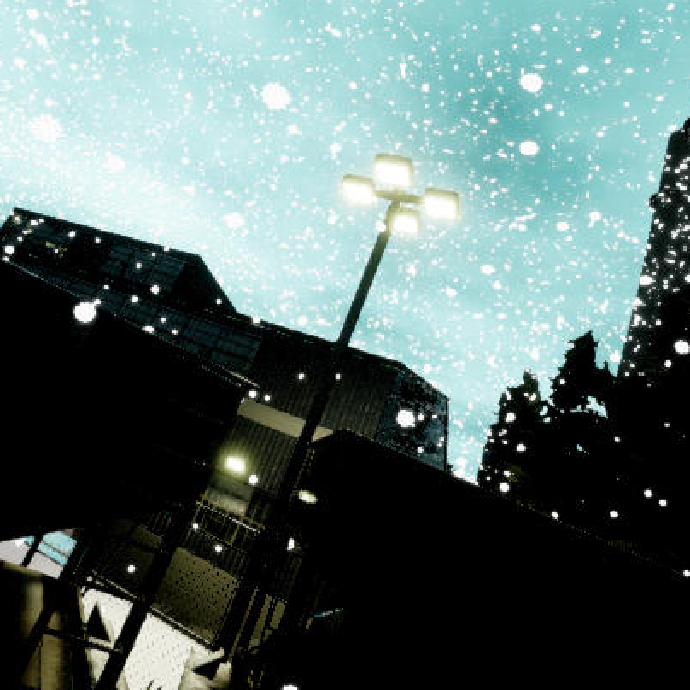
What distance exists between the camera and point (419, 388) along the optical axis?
18.8 metres

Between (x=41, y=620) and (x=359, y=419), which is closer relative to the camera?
(x=41, y=620)

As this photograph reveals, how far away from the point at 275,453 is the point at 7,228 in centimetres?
1867

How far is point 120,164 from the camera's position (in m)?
5.20

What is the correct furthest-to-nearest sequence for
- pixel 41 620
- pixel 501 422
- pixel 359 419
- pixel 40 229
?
pixel 501 422 → pixel 40 229 → pixel 359 419 → pixel 41 620

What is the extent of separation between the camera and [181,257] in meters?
21.3

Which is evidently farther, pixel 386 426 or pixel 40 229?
pixel 40 229

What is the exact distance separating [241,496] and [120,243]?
1313 cm

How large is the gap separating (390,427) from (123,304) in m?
9.36

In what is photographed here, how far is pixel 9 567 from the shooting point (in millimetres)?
6326

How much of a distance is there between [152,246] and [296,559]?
546 inches

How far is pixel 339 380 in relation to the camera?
1498 centimetres

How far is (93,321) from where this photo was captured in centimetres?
434

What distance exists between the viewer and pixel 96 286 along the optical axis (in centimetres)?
1788

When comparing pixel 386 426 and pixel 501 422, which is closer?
pixel 386 426

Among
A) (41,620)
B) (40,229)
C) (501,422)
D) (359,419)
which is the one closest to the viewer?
(41,620)

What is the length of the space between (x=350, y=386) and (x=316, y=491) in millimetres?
8754

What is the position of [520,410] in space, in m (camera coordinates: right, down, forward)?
(8.55, 3.08, 28.55)

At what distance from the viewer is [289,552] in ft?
45.3

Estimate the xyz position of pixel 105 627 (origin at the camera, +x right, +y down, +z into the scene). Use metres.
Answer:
(-2.67, 3.08, 6.34)

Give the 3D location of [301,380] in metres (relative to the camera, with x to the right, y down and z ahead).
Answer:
(-1.23, 0.91, 15.20)

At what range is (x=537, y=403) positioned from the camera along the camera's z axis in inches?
1165

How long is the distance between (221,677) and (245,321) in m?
10.4
